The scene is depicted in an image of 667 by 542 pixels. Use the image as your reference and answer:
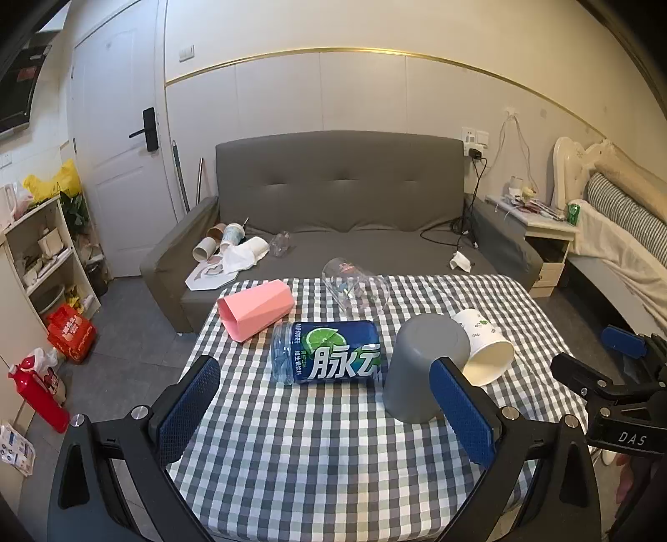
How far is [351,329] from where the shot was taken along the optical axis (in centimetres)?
26.3

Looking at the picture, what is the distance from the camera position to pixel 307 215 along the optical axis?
1.102 m

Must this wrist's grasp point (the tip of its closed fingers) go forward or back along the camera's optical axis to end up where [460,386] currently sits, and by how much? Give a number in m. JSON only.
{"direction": "back", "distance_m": 0.049}

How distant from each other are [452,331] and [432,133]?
118.3 centimetres

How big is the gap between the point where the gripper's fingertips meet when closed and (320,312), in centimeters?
25.2

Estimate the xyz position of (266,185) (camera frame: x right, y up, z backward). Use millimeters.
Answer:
(-255, 445, -1060)

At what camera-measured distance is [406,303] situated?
388 millimetres

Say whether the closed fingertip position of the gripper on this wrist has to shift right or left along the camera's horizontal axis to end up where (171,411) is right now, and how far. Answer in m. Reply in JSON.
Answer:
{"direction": "left", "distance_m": 0.049}

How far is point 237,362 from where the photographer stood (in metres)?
0.308

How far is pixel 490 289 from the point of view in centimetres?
40.6

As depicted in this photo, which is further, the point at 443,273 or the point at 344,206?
the point at 344,206

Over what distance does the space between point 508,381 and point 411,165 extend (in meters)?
1.002

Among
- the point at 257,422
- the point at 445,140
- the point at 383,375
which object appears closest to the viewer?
the point at 257,422

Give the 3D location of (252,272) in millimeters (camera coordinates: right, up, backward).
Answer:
(-247, 47, -868)

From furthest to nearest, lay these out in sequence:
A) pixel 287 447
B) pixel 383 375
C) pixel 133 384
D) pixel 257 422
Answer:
pixel 133 384 > pixel 383 375 > pixel 257 422 > pixel 287 447

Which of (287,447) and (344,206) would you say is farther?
(344,206)

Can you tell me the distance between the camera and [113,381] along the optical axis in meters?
0.805

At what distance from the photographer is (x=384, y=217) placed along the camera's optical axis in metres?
1.093

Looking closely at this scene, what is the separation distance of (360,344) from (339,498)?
0.503 ft

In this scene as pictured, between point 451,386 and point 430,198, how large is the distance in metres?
1.142

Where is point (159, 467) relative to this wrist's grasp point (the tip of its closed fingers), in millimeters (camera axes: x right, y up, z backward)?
(-41, -11, 88)

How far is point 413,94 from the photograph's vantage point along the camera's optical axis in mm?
893

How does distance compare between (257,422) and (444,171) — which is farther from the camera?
(444,171)

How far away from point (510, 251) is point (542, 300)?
27.65 inches

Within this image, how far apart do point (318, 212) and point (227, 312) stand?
33.57 inches

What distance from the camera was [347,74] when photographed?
0.860 meters

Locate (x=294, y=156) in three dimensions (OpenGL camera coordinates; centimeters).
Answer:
(-12.7, 56.0, -100.3)
